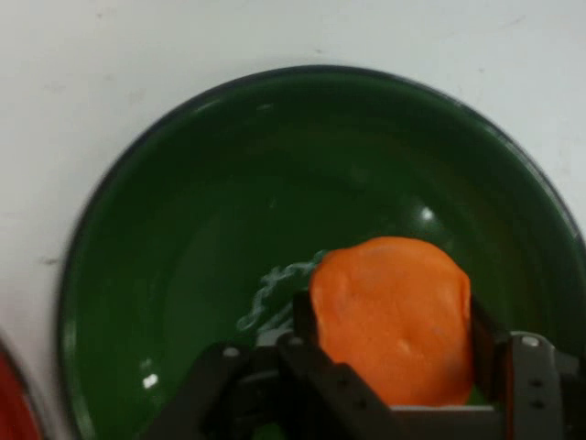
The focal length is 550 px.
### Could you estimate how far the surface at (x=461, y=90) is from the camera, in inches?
11 in

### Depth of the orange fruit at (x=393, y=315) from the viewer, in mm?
166 mm

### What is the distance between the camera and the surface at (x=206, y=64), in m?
0.28 m

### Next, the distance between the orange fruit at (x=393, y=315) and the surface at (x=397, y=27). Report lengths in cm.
17 cm

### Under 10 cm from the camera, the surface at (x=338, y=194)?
No

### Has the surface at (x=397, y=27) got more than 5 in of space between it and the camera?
Yes

